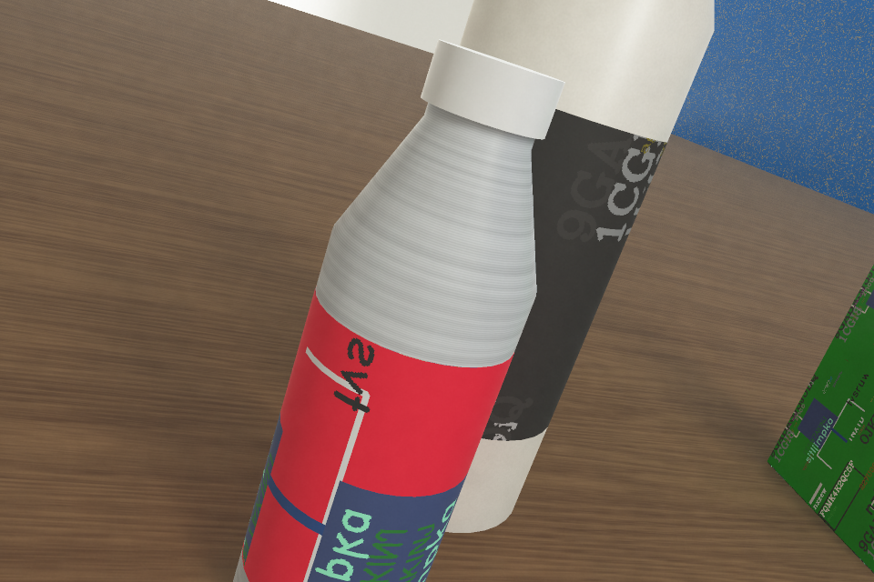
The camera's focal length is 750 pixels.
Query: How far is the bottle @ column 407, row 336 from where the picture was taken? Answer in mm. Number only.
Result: 162
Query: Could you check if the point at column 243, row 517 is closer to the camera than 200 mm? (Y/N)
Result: N.
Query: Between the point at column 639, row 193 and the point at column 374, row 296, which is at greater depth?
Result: point at column 639, row 193
